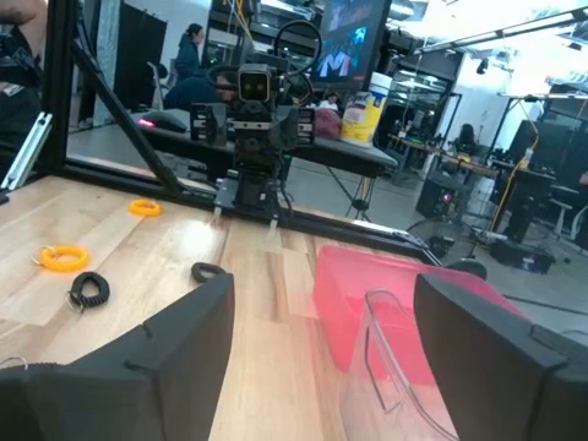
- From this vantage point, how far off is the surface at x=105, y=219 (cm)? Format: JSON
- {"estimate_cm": 59.3}
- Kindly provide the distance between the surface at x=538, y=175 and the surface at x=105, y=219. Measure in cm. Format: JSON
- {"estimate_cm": 464.2}
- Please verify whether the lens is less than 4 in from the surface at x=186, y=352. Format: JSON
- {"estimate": true}
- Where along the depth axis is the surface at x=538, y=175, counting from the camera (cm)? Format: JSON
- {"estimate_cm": 420.3}
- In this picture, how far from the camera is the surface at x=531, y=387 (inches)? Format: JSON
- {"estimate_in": 2.5}
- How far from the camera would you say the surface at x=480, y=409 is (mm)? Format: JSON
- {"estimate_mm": 76}
